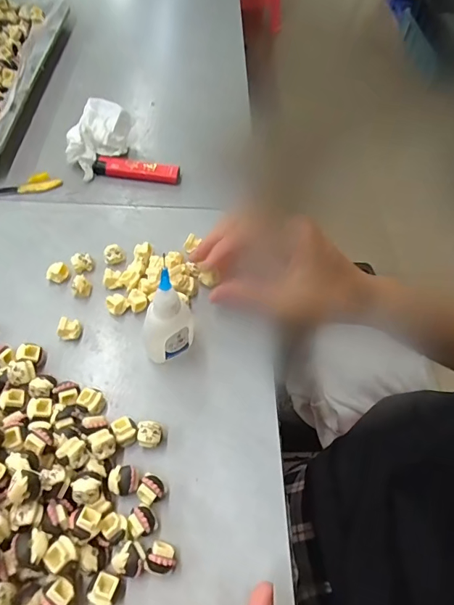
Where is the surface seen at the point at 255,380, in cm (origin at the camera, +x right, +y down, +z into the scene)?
(2.0, 5.4, 29.3)

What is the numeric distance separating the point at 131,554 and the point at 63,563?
1.34 inches

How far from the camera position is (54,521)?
0.718 ft

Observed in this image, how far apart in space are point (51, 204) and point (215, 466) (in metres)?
0.269

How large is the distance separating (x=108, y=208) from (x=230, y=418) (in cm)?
22.0

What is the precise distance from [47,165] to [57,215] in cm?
7.3

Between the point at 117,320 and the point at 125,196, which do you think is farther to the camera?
the point at 125,196

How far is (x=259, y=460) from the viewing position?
269 millimetres

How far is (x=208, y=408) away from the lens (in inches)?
11.19

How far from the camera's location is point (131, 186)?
399mm

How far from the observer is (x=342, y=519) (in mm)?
376

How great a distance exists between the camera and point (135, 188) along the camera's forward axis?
39.7 centimetres

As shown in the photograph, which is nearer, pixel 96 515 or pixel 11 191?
pixel 96 515

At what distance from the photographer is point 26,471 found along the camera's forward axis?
220 mm

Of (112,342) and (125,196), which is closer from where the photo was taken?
(112,342)

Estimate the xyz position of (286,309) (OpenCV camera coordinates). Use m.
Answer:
(0.044, 0.005, 0.314)

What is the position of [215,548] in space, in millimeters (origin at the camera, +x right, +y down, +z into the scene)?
(-6, 140, 241)

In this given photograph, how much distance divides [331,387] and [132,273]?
571 millimetres

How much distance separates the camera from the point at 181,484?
0.256 meters

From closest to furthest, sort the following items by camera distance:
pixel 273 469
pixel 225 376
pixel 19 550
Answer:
pixel 19 550 < pixel 273 469 < pixel 225 376

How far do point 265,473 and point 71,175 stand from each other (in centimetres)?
31.4

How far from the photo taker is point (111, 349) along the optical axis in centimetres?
30.5

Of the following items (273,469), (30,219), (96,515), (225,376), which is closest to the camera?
(96,515)
